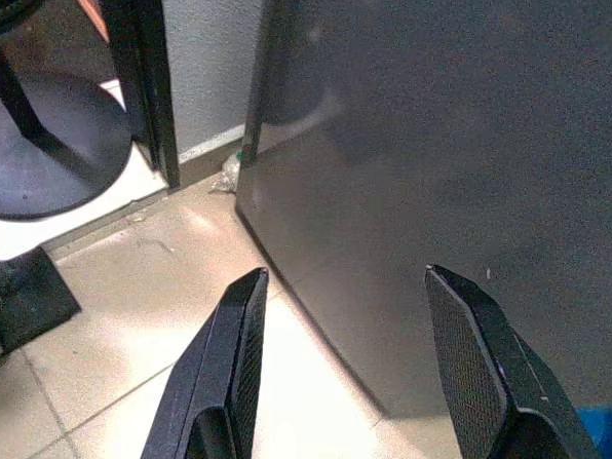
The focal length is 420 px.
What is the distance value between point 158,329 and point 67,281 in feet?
0.613

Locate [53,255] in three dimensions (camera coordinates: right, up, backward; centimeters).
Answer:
(-46.8, -4.8, -76.7)

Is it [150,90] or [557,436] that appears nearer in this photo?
[557,436]

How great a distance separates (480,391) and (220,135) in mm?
873

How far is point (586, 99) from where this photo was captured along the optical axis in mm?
248

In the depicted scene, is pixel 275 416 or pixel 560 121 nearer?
pixel 560 121

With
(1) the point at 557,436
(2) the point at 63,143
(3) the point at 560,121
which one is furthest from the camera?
(2) the point at 63,143

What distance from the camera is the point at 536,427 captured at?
65 millimetres

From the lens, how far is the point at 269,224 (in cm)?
77.4

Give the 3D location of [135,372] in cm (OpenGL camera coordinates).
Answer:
(-29.5, -24.6, -71.7)

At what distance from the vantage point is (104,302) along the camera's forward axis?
75.2cm

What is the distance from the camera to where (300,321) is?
0.816 m

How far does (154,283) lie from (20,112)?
1.348ft

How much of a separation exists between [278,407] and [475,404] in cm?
71.5

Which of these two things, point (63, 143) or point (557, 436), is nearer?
point (557, 436)

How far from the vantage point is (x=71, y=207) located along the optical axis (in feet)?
2.597

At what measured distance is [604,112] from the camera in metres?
0.245

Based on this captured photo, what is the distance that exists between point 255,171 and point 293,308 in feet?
0.934

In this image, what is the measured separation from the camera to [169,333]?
2.478ft

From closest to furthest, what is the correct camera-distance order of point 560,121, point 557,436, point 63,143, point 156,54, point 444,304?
point 557,436, point 444,304, point 560,121, point 156,54, point 63,143

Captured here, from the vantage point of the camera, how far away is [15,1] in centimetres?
51.9

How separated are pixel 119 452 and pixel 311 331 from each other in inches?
14.83

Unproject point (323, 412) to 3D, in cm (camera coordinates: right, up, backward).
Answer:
(3.2, -32.6, -74.7)
